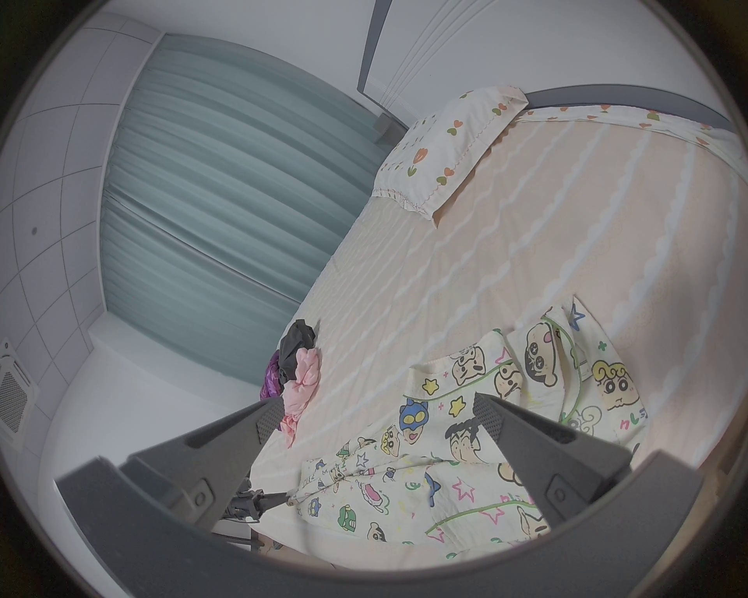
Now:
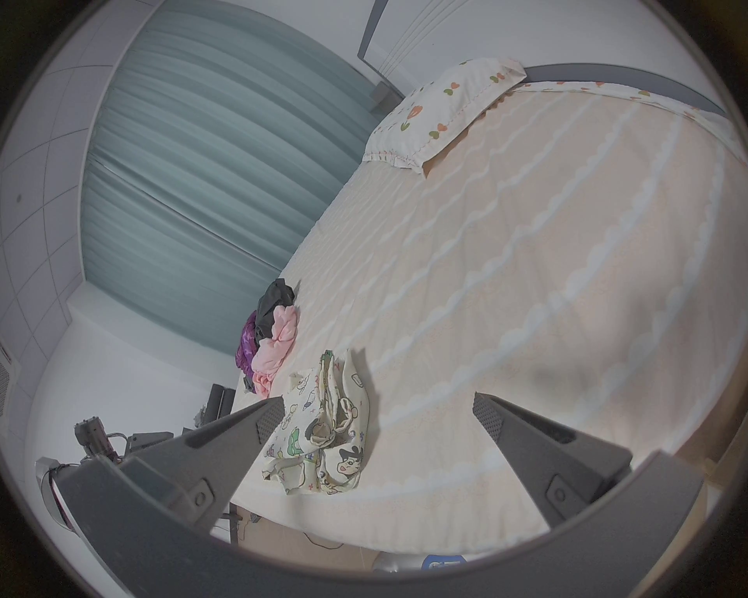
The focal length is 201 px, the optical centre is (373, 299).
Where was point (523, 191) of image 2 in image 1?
[535, 255]
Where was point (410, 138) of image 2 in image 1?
[417, 185]
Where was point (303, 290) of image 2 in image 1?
[323, 331]
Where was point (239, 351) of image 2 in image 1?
[264, 390]
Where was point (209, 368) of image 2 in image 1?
[232, 397]
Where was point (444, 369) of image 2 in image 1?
hidden
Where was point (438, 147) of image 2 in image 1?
[446, 193]
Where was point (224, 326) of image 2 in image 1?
[245, 356]
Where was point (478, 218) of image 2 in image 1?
[491, 284]
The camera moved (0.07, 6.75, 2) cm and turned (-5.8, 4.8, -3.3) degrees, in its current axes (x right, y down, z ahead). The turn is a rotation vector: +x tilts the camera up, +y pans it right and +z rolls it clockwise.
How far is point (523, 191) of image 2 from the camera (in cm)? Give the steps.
In image 1: (535, 255)
Lens distortion: too large to triangulate
Depth ≈ 19.1 cm
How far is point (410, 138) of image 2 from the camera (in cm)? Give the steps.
In image 1: (417, 185)
Lens distortion: too large to triangulate
Depth ≈ 37.5 cm
